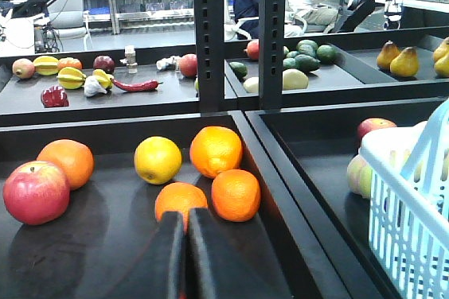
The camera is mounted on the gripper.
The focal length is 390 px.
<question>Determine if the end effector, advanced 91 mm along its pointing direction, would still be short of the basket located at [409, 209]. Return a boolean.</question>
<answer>True</answer>
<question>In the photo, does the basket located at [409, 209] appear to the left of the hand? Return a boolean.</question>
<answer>False</answer>
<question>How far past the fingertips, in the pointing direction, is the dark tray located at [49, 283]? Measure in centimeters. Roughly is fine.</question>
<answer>29</answer>
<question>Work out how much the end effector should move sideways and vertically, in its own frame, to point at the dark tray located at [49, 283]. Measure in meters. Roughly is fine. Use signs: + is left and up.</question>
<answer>+0.16, -0.27</answer>
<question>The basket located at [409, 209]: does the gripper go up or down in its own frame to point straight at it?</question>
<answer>down</answer>
